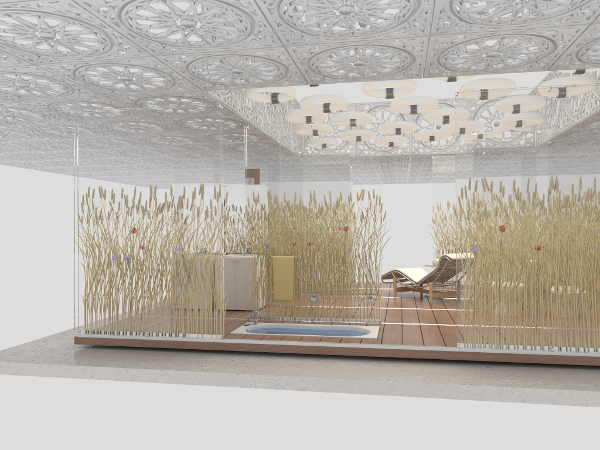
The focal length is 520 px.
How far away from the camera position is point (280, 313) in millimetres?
6881

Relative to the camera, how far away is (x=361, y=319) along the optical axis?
6681 millimetres

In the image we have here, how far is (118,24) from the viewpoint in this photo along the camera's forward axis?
3964 millimetres

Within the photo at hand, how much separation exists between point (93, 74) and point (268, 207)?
2670 mm

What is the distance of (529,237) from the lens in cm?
512

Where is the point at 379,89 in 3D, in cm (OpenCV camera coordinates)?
(107, -183, 703)

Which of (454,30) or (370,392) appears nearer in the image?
(454,30)

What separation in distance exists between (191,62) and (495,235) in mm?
3409

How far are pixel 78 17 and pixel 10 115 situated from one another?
4.04 meters

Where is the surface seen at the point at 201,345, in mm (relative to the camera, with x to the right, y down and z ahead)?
(-1100, 1349, 5791)

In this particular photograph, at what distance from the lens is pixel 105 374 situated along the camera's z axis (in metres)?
5.25

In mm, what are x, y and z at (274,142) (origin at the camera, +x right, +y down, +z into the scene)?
(-339, -1102, 6904)

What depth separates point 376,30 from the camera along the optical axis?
4125 millimetres

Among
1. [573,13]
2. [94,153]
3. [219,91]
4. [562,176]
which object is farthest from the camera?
[219,91]

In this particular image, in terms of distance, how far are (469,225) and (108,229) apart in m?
3.99

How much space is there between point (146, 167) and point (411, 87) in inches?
134

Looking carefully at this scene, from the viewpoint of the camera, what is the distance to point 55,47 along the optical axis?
4.45 meters

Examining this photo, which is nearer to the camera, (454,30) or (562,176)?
(454,30)

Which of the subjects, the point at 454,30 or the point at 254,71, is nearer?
the point at 454,30

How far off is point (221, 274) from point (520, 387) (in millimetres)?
3189

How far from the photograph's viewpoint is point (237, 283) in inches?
303

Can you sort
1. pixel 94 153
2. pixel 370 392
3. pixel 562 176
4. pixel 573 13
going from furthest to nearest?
1. pixel 94 153
2. pixel 562 176
3. pixel 370 392
4. pixel 573 13

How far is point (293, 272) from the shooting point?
266 inches
